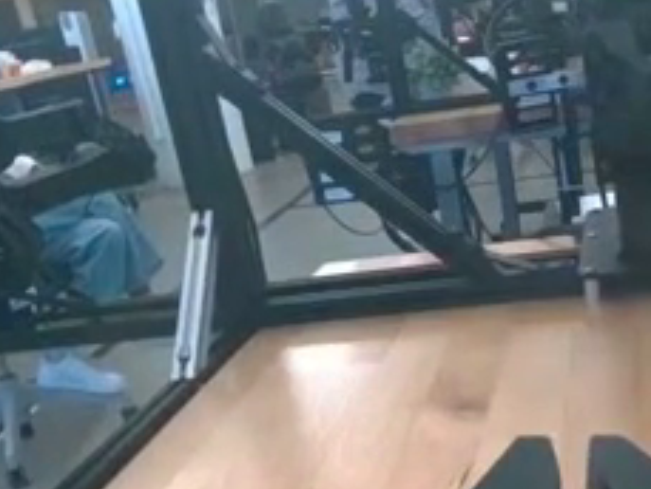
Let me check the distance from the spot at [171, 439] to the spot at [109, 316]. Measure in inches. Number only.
11.1

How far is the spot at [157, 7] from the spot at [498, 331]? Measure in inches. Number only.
14.4

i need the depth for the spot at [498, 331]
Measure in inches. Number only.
27.2

